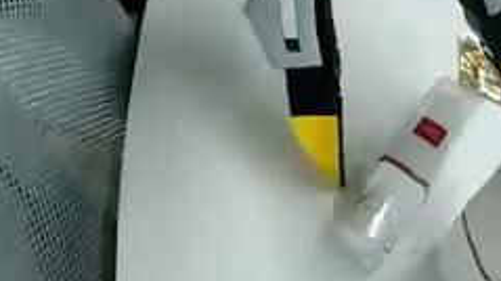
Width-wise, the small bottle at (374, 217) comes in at 26 millimeters.
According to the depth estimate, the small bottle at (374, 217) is 189 millimeters from the camera.
